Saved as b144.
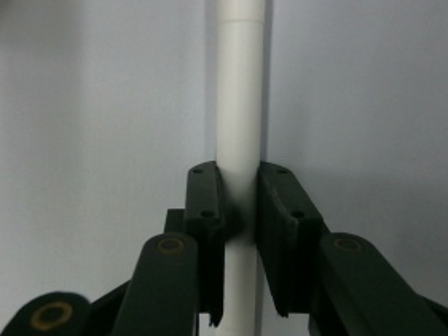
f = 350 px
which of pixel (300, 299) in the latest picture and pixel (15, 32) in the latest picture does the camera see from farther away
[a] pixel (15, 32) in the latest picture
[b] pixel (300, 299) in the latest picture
[a]
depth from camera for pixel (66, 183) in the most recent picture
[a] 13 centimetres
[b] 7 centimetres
[a]
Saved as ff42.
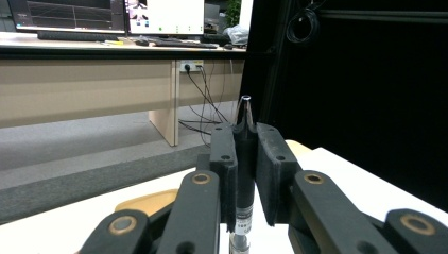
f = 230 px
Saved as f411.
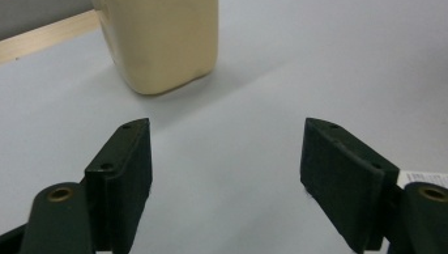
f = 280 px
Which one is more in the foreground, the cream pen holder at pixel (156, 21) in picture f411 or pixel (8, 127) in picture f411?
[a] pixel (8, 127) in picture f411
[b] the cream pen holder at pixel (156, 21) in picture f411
[b]
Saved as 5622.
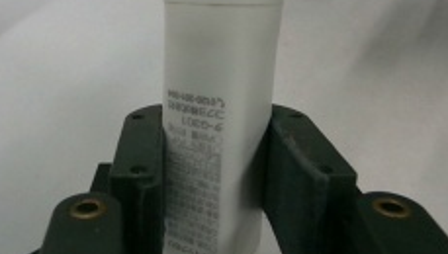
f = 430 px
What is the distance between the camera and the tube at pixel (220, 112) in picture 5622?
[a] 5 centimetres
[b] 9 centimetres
[b]
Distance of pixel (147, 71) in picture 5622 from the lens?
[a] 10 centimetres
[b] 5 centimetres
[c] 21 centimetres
[c]
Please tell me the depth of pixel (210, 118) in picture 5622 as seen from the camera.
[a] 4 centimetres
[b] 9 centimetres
[b]
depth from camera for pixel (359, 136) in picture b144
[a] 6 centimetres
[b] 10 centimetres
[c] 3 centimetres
[b]
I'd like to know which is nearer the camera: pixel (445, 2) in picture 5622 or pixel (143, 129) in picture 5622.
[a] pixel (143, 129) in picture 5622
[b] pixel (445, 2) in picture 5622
[a]
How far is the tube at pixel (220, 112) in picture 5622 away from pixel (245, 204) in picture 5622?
2 centimetres
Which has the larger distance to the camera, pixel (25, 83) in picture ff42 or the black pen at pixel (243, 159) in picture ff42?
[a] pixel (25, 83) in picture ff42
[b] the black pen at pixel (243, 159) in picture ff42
[a]
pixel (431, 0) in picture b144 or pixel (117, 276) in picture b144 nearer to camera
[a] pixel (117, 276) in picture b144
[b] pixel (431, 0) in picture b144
[b]
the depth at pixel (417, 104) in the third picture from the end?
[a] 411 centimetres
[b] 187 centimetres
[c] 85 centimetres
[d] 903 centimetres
[c]
